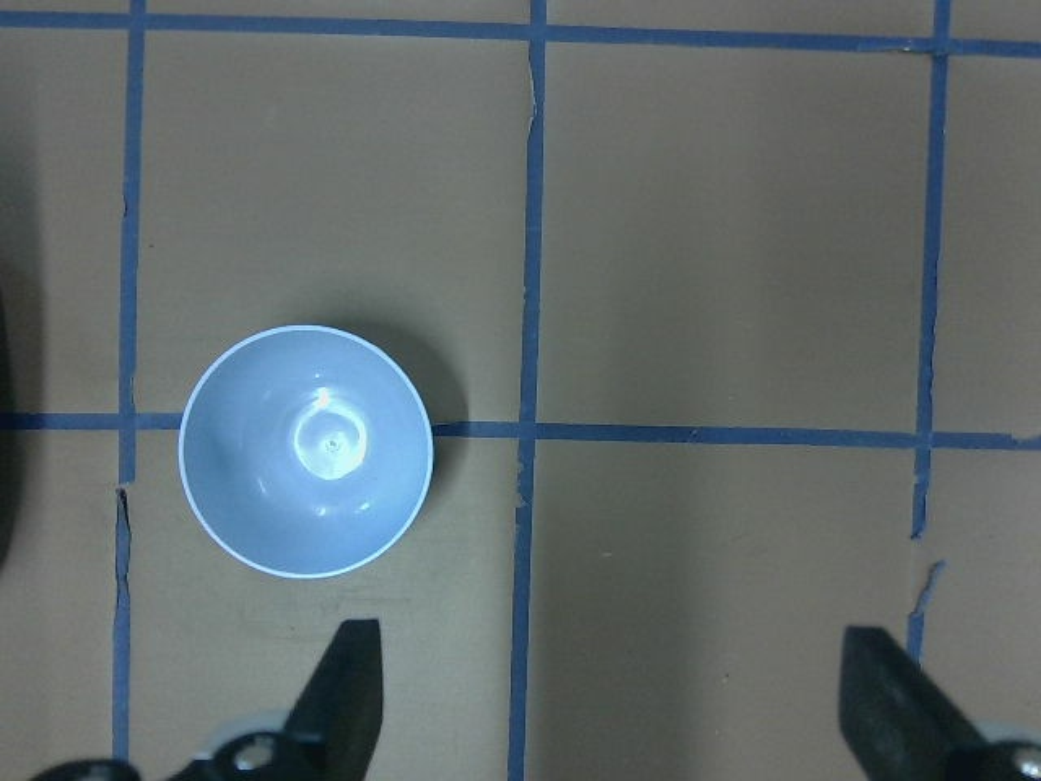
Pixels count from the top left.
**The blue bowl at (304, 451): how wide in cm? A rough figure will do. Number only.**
13

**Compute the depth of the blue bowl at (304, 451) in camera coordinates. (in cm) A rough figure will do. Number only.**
45

